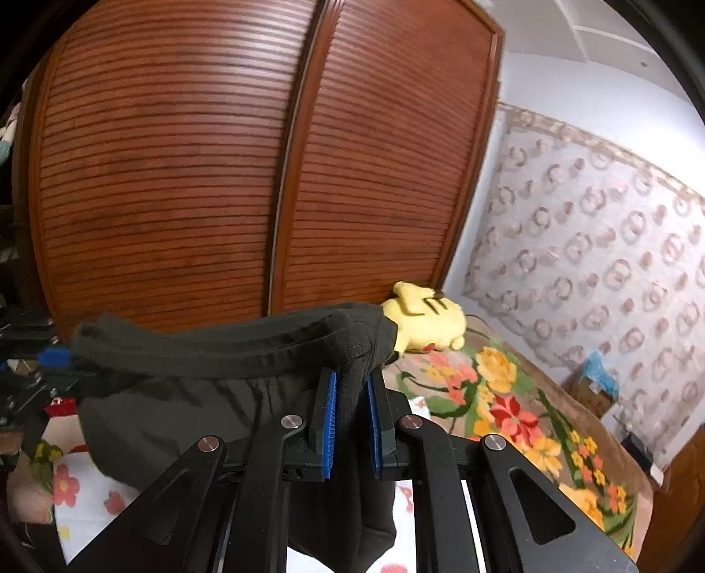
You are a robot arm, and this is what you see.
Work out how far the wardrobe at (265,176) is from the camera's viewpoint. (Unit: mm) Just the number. 552
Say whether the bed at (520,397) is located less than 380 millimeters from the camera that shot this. nope
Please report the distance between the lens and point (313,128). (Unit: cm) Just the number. 53.8
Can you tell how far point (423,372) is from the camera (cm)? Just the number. 84.0
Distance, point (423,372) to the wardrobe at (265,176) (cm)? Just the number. 70.9
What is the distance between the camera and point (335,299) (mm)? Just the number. 869
